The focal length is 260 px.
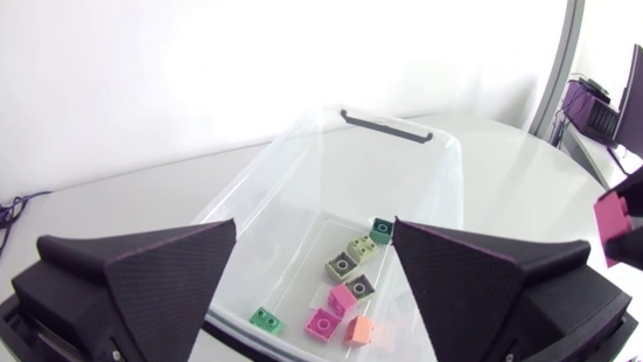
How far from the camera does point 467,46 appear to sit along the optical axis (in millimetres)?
629

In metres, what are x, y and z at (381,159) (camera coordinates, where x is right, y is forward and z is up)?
(0.079, 0.344, 0.028)

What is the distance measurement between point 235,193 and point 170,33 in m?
0.34

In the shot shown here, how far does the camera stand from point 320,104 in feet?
1.06

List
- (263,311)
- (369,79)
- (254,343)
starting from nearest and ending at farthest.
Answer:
1. (254,343)
2. (263,311)
3. (369,79)

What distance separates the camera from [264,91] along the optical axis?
0.49m

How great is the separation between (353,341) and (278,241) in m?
0.15

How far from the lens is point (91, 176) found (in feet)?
1.39

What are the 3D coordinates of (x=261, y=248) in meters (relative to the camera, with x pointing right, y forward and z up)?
(-0.063, 0.274, -0.073)

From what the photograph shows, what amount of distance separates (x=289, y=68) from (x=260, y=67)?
6.0 cm

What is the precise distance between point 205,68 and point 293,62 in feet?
0.56

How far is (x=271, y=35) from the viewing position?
1.390 ft

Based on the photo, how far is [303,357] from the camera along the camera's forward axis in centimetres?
12.0

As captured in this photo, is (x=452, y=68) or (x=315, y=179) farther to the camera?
(x=452, y=68)

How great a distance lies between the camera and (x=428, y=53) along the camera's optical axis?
594 millimetres

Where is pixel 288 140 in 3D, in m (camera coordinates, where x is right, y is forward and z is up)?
(-0.035, 0.279, 0.043)

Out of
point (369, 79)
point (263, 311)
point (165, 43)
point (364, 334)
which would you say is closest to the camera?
point (364, 334)

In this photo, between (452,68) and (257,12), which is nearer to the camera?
(257,12)

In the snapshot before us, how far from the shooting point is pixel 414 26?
0.53 m

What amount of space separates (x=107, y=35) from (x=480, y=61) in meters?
0.99

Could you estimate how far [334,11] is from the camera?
1.428 feet

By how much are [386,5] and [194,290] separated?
59.6cm

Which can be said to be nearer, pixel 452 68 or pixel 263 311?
pixel 263 311
